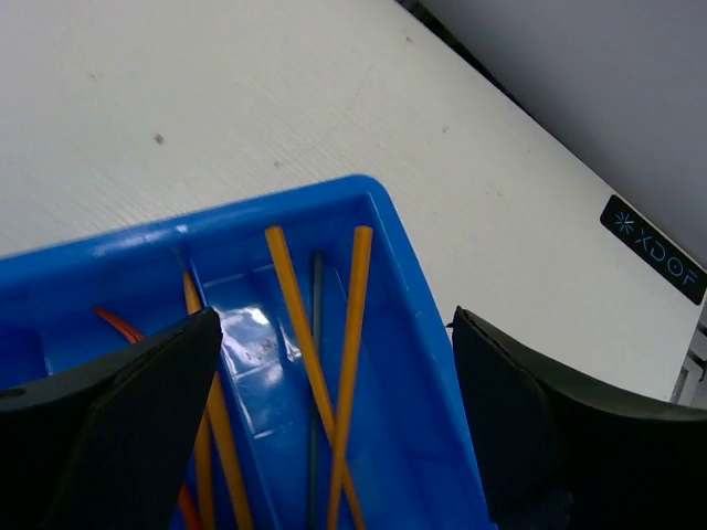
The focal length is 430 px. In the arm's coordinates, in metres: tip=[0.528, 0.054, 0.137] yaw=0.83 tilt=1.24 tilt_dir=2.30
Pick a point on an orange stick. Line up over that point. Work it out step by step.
Orange stick: at (273, 234)
Spot straight below the gripper: (303, 349)
Gap right in the image: about -0.021 m
Gap up in the image: about 0.046 m
Image right, in the arm's axes = (cos(yaw), sin(yaw)) = (cos(0.83), sin(0.83)) = (0.675, 0.738)
Image up, in the arm's axes = (-sin(yaw), cos(yaw)) = (-0.738, 0.675)
Move = gap right * image right + gap up * image up = -0.021 * (0.675, 0.738) + 0.046 * (-0.738, 0.675) = (-0.048, 0.016) m
New position = tip + move = (0.528, 0.054) + (-0.048, 0.016) = (0.480, 0.070) m
Distance to move = sqrt((-0.048)^2 + 0.016^2) = 0.051 m
Lined up to begin with (within 0.02 m)? 0.051 >= 0.02, so no
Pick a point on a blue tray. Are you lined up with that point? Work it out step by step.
Blue tray: at (411, 455)
Spot straight below the gripper: (303, 349)
Gap right in the image: about 0.066 m
Gap up in the image: about -0.050 m
Image right, in the arm's axes = (cos(yaw), sin(yaw)) = (cos(0.83), sin(0.83)) = (0.675, 0.738)
Image up, in the arm's axes = (-sin(yaw), cos(yaw)) = (-0.738, 0.675)
Move = gap right * image right + gap up * image up = 0.066 * (0.675, 0.738) + (-0.050) * (-0.738, 0.675) = (0.081, 0.015) m
New position = tip + move = (0.528, 0.054) + (0.081, 0.015) = (0.609, 0.069) m
Distance to move = sqrt(0.081^2 + 0.015^2) = 0.082 m
Lined up (within 0.02 m)? 0.082 >= 0.02, so no
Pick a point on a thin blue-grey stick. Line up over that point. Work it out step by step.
Thin blue-grey stick: at (317, 260)
Spot straight below the gripper: (303, 349)
Gap right in the image: about 0.010 m
Gap up in the image: about 0.060 m
Image right, in the arm's axes = (cos(yaw), sin(yaw)) = (cos(0.83), sin(0.83)) = (0.675, 0.738)
Image up, in the arm's axes = (-sin(yaw), cos(yaw)) = (-0.738, 0.675)
Move = gap right * image right + gap up * image up = 0.010 * (0.675, 0.738) + 0.060 * (-0.738, 0.675) = (-0.038, 0.048) m
New position = tip + move = (0.528, 0.054) + (-0.038, 0.048) = (0.490, 0.102) m
Distance to move = sqrt((-0.038)^2 + 0.048^2) = 0.061 m
Lined up to begin with (within 0.02 m)? 0.061 >= 0.02, so no
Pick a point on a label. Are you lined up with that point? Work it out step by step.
Label: at (624, 223)
Spot straight below the gripper: (303, 349)
Gap right in the image: about 0.265 m
Gap up in the image: about 0.122 m
Image right, in the arm's axes = (cos(yaw), sin(yaw)) = (cos(0.83), sin(0.83)) = (0.675, 0.738)
Image up, in the arm's axes = (-sin(yaw), cos(yaw)) = (-0.738, 0.675)
Move = gap right * image right + gap up * image up = 0.265 * (0.675, 0.738) + 0.122 * (-0.738, 0.675) = (0.089, 0.278) m
New position = tip + move = (0.528, 0.054) + (0.089, 0.278) = (0.617, 0.332) m
Distance to move = sqrt(0.089^2 + 0.278^2) = 0.292 m
Lined up (within 0.02 m)? 0.292 >= 0.02, so no
